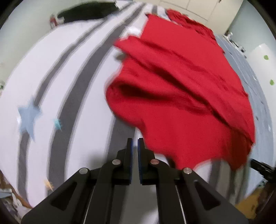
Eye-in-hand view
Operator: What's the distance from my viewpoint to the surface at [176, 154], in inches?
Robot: Somewhere near 5.4 in.
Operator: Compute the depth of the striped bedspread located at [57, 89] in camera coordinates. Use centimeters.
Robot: Around 15.8 cm.
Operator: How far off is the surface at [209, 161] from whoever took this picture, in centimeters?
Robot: It's 15.0 cm away.
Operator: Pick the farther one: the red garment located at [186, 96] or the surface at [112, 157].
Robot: Looks like the red garment located at [186, 96].
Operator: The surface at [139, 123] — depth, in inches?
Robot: About 5.9 in.
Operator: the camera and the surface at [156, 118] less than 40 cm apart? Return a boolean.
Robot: true
